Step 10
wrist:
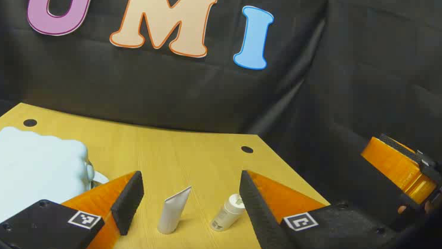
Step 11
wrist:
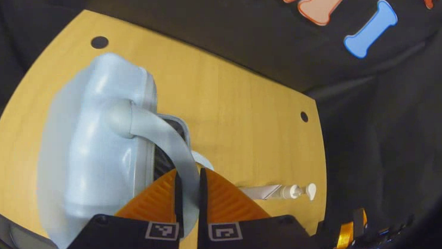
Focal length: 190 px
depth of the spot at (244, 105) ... 630 millimeters
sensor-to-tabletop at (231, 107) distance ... 595 millimeters
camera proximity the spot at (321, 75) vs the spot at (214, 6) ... The spot at (214, 6)
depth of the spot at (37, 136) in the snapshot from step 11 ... 272 millimeters
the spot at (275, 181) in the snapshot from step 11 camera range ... 580 millimeters
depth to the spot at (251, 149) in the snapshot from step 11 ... 577 millimeters
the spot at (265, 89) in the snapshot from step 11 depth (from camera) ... 728 millimeters
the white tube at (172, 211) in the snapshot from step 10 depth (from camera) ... 279 millimeters
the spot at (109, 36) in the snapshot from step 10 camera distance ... 484 millimeters
